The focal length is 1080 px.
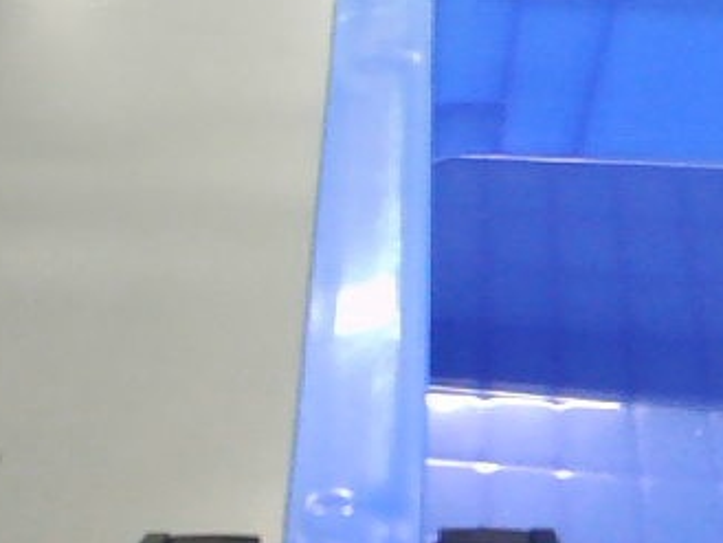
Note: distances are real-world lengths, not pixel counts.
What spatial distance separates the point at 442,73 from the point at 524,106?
30mm

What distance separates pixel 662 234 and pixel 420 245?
0.230 meters

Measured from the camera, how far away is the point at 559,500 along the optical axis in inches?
11.50

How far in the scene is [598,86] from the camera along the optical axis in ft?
1.056

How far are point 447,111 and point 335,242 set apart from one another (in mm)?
227

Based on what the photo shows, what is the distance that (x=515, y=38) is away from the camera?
1.032ft

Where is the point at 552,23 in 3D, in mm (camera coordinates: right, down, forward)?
(54, -70, 308)

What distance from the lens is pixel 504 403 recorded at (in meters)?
0.313

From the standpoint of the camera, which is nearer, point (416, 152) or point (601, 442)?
point (416, 152)

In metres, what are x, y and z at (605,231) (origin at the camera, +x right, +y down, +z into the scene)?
(0.075, -0.012, 0.334)

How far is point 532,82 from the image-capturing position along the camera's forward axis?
1.073 feet

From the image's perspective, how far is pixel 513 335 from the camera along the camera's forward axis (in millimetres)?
325

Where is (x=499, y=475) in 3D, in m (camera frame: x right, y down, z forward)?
(0.038, 0.057, 0.300)

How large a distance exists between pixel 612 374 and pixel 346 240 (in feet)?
0.671

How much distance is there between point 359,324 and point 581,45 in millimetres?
221

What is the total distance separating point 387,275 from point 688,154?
244 mm

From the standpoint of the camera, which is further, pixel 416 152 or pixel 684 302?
pixel 684 302

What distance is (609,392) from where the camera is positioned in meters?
0.304

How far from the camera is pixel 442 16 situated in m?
0.302

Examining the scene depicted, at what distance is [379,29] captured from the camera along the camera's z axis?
0.137 m
